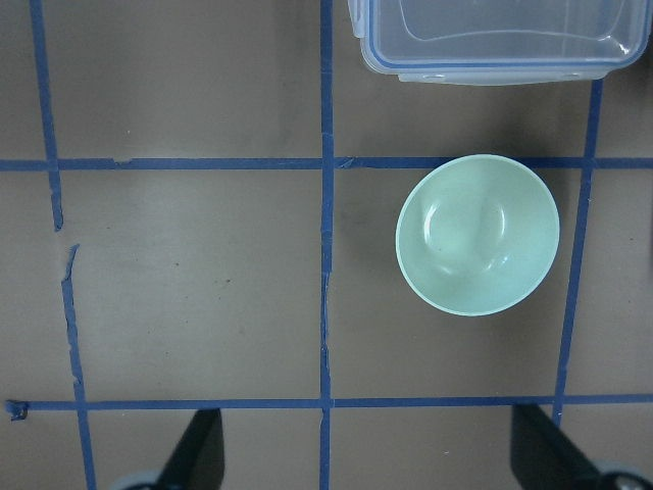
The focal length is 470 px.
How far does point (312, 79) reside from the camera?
41.2 cm

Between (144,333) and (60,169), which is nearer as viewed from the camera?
(60,169)

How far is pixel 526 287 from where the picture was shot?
0.41 m

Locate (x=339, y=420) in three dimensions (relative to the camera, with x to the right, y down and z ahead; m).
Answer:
(0.011, 0.179, 0.486)

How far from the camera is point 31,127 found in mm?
416

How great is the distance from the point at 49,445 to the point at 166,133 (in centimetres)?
34.6

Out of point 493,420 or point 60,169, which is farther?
point 493,420

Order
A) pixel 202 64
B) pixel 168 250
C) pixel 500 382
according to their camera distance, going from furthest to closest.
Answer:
pixel 500 382
pixel 168 250
pixel 202 64

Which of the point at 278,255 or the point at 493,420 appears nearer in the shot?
the point at 278,255

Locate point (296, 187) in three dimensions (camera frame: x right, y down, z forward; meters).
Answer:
(-0.029, -0.053, 0.433)

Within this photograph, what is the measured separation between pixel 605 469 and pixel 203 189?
19.99 inches

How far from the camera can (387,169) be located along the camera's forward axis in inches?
17.00

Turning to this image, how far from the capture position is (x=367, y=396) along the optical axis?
1.578 ft

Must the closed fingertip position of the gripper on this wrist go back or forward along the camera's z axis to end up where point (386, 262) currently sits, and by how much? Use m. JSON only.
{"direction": "forward", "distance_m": 0.291}

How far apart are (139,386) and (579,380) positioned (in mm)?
444

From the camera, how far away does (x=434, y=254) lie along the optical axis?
1.458 ft

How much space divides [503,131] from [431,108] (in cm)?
6.9

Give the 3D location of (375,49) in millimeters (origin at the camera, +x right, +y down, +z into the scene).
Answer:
(34, -140, 339)

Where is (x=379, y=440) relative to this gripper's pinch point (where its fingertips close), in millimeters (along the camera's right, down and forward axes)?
(40, 145, 332)

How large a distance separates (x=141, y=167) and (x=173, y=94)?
72 millimetres

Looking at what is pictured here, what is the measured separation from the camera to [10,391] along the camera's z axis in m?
0.47

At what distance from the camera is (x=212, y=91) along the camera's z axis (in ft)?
1.35

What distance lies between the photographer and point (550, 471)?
11.9 centimetres

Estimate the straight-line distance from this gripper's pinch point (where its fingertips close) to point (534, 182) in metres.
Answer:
0.29

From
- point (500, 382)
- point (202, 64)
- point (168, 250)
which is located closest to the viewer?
point (202, 64)

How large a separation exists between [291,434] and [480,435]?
7.71 inches

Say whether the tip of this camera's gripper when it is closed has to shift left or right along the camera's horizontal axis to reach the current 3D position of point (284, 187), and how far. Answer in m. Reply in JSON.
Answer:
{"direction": "left", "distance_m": 0.052}
